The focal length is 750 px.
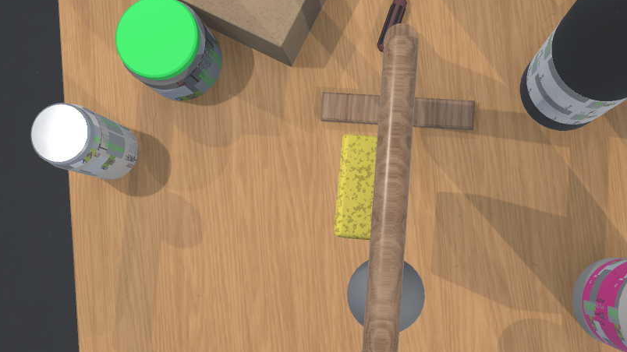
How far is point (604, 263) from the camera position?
28.54 inches

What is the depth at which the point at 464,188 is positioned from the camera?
784 mm

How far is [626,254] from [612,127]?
0.429ft

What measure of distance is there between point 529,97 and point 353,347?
1.022ft

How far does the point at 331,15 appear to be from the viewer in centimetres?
81.6

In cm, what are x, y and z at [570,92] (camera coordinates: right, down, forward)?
(21.8, -7.1, 63.7)

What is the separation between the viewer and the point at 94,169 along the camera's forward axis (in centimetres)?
74.1

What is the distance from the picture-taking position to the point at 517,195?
0.78 meters

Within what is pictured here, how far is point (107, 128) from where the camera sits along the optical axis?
0.73 m

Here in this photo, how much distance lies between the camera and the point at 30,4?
161.4 cm

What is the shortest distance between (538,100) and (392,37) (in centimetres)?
26.7

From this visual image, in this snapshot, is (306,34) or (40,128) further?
(306,34)

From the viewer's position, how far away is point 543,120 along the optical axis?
2.498 ft

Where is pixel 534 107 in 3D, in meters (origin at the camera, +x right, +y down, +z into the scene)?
(0.221, -0.068, 0.752)

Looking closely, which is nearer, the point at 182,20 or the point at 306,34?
the point at 182,20

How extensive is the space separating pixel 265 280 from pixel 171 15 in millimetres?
288

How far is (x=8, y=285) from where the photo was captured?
1.56 metres

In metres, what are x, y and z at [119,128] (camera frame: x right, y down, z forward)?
(-0.200, -0.050, 0.777)

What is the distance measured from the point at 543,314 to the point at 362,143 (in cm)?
34.3

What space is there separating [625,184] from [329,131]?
309mm
